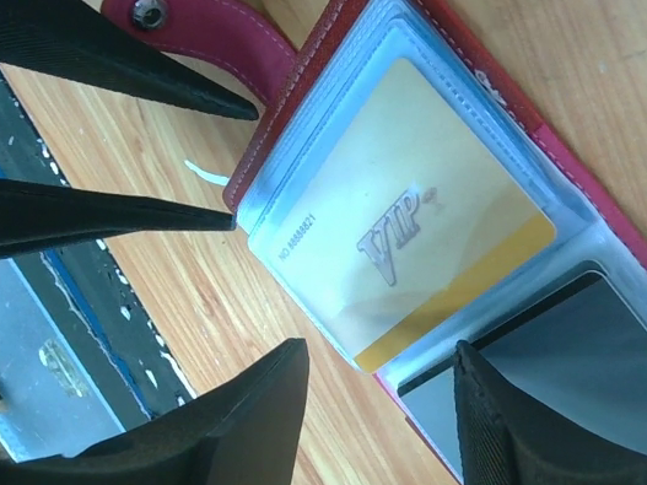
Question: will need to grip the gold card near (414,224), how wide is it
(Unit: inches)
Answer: 2.1 in

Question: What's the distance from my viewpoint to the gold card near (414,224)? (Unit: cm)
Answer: 13.6 cm

